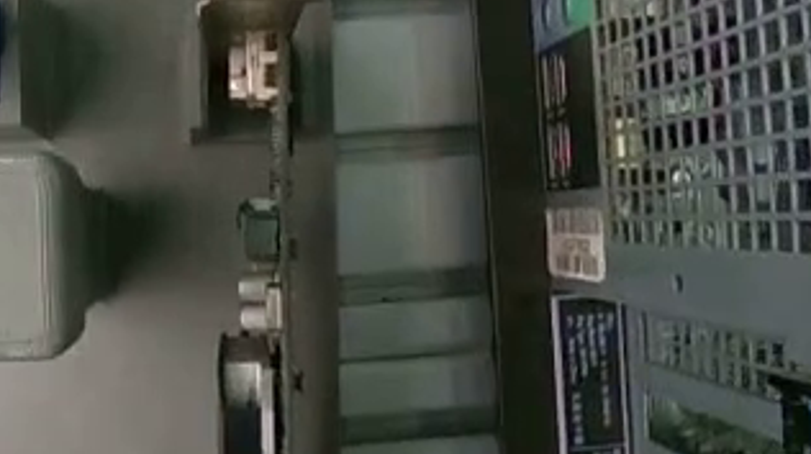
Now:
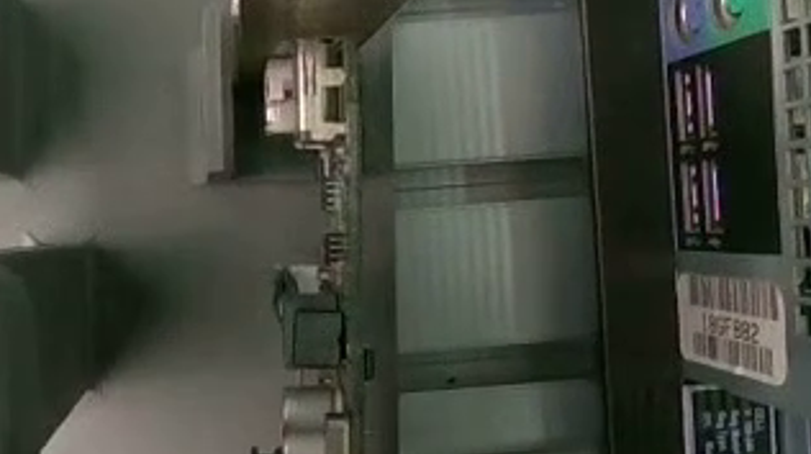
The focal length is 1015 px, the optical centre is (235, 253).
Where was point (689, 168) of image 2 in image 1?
[551, 129]
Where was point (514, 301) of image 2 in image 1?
[428, 235]
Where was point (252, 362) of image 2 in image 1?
[223, 276]
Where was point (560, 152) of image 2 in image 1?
[461, 121]
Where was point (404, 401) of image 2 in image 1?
[343, 312]
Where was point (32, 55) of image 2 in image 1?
[58, 45]
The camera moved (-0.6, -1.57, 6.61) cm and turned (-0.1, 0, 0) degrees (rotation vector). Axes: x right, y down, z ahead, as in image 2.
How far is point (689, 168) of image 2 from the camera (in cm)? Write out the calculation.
Same point in image 1: (551, 129)
Lens distortion: small
Corrected for the turn = (551, 129) rotated by (0.1, 0, 0) degrees = (551, 127)
Parallax in x = 551 − 689 = -138 px
Pixels from centre = 551 − 235 = 316 px
Depth = (focal length × move right − pixels from centre × move ahead) / parallax = (1015 × (-0.6) − 316 × 6.61) / (-138) = (-609 − 2088.76) / (-138) = -2697.76 / (-138) = 19.5 cm
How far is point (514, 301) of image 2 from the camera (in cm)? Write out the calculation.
Same point in image 1: (428, 235)
Lens distortion: small
Corrected for the turn = (428, 235) rotated by (0.1, 0, 0) degrees = (428, 233)
Parallax in x = 428 − 514 = -86 px
Pixels from centre = 428 − 235 = 193 px
Depth = (focal length × move right − pixels from centre × move ahead) / parallax = (1015 × (-0.6) − 193 × 6.61) / (-86) = (-609 − 1275.73) / (-86) = -1884.73 / (-86) = 21.9 cm
